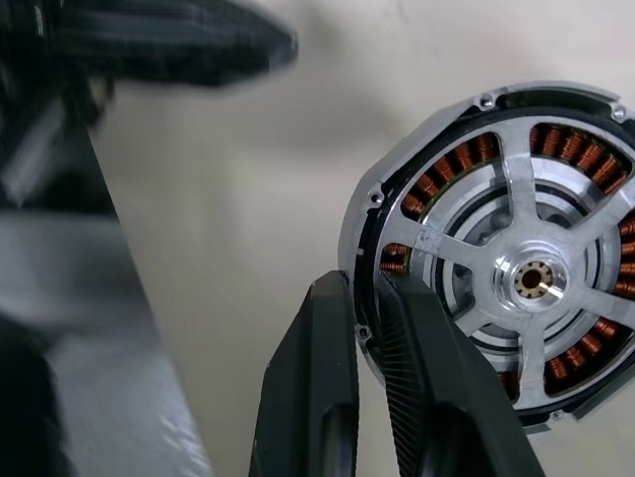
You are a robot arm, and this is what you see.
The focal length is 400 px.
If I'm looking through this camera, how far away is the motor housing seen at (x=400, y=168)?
roughly 9.3 cm
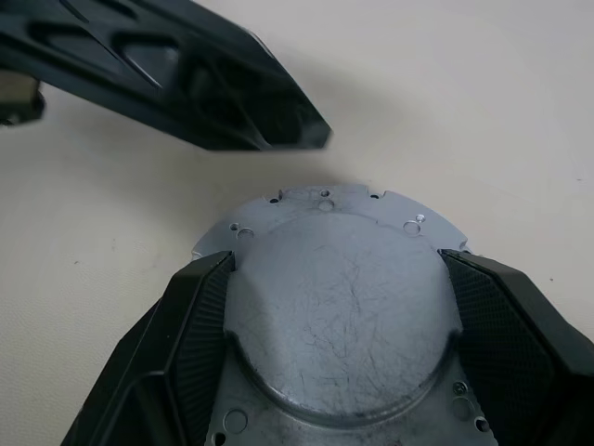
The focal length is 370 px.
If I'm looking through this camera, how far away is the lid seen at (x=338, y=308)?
roughly 8.7 cm
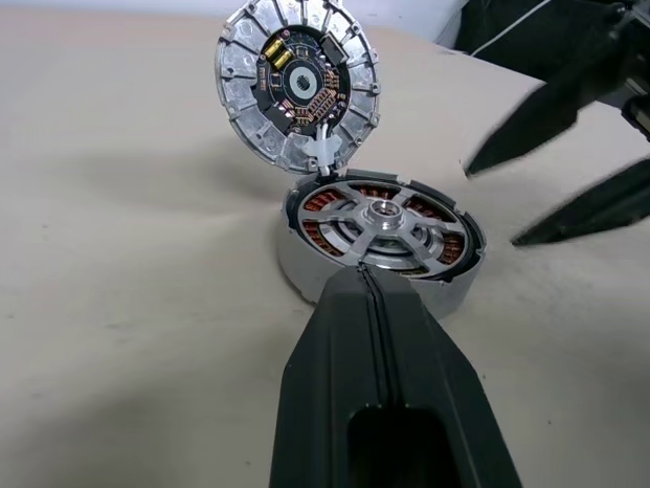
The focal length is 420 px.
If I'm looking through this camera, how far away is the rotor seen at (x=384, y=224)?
roughly 18.7 cm
